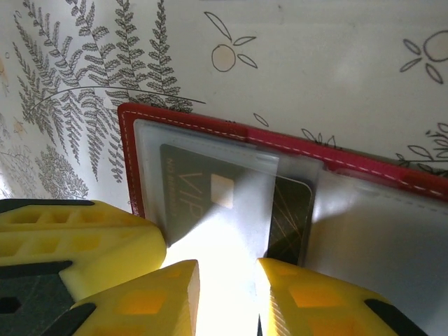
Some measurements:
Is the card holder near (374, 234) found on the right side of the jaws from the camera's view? Yes.
